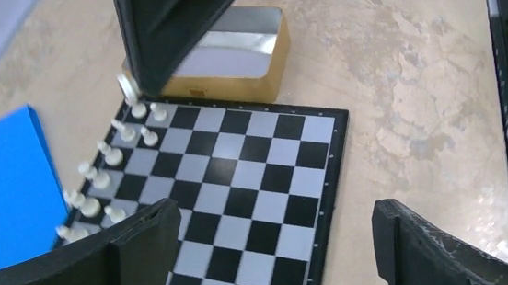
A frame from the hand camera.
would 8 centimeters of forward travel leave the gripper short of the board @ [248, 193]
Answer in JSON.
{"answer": true}
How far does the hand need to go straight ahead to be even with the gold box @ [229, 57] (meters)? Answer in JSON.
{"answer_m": 0.358}
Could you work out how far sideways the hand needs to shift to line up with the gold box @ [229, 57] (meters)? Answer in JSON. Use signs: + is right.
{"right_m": -0.087}
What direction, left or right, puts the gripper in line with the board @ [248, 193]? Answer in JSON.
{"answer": "left"}
